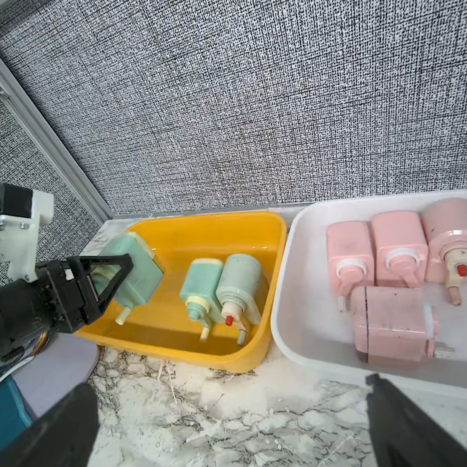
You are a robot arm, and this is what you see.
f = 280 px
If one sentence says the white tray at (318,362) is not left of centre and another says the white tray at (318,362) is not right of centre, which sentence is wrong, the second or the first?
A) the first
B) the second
B) the second
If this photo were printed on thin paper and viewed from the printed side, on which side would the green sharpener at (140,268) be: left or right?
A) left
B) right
A) left
